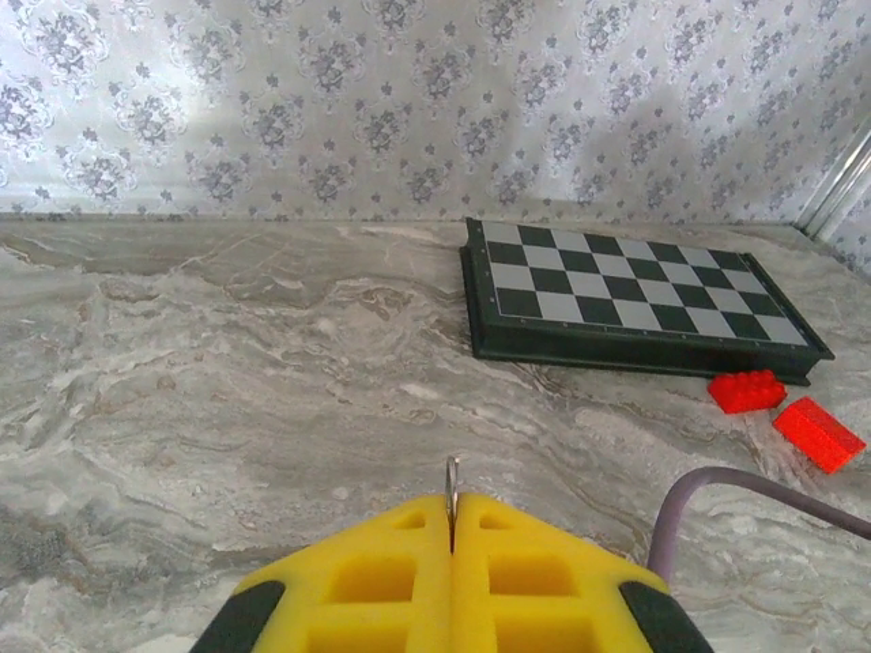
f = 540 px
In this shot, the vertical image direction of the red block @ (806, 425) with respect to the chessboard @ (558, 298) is down.
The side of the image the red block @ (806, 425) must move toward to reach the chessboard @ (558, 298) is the left.
